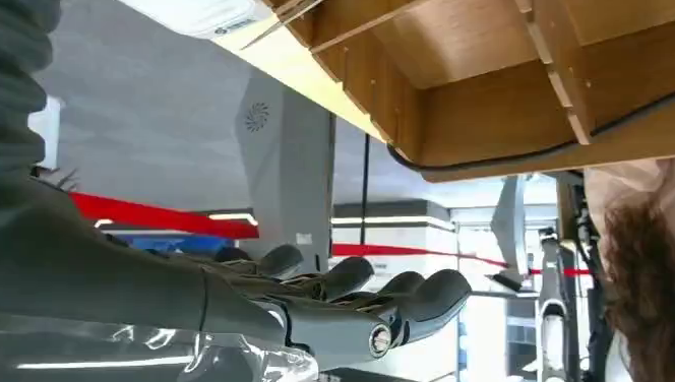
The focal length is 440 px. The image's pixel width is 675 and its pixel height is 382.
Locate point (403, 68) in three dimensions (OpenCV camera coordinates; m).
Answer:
(0.040, -0.075, 0.266)

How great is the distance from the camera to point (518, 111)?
0.772 feet

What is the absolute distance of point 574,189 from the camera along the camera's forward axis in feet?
6.321

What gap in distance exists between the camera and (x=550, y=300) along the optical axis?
1.732 m

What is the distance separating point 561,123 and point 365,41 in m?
0.111

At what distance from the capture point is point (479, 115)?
25.0 centimetres

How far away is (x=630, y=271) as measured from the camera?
2.551ft

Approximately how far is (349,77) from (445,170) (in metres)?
0.071

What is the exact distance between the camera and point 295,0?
18.8cm

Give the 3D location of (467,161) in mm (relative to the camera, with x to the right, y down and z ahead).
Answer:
(73, -17, 247)

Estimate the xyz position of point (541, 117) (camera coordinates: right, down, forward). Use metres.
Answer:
(0.106, -0.039, 0.227)

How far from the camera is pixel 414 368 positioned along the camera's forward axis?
4961 millimetres

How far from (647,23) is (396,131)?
0.130m

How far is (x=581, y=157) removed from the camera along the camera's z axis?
0.209 meters

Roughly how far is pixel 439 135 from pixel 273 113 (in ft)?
3.363

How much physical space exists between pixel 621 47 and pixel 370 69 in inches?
4.85

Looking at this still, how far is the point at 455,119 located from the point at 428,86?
0.031 meters

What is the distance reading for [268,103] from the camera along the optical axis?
4.139ft
